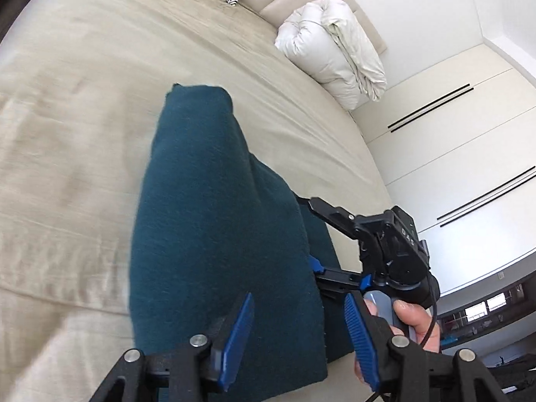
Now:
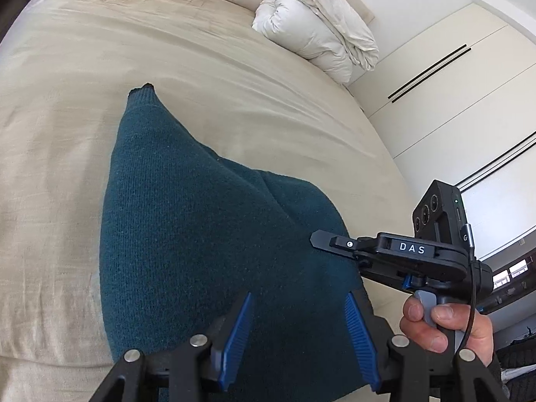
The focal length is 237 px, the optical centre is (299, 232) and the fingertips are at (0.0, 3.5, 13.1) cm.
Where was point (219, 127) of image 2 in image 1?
[254, 139]
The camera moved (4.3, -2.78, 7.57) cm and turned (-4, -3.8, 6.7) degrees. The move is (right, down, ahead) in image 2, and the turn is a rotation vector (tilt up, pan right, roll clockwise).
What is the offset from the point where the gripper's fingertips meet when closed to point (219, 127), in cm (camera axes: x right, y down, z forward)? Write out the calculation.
Match in image 1: (254, 139)
Lens distortion: too large to triangulate
Depth ~ 27.9 cm
Right of the camera ~ -10.5 cm
Down from the camera ~ -13.9 cm
From the fingertips = (right, down, depth) - fingertips = (-10.5, -13.9, 27.9) - (0.0, 3.5, 13.1) = (-10.5, -17.4, 14.8) cm
Is that point where the fingertips would close? no
